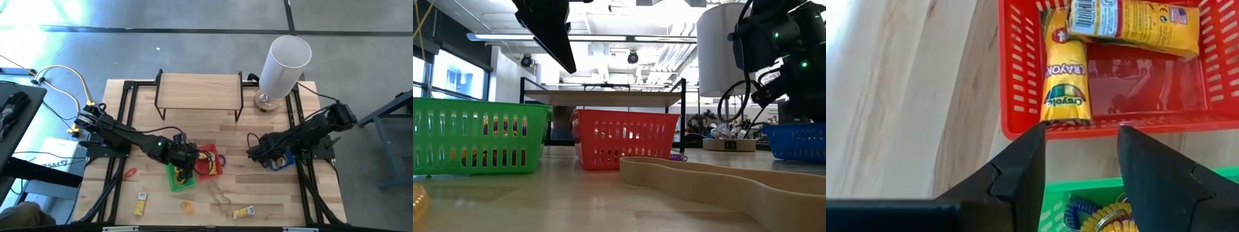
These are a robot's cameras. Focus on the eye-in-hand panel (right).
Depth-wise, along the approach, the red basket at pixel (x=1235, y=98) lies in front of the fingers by 74mm.
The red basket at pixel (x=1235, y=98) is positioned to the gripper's right.
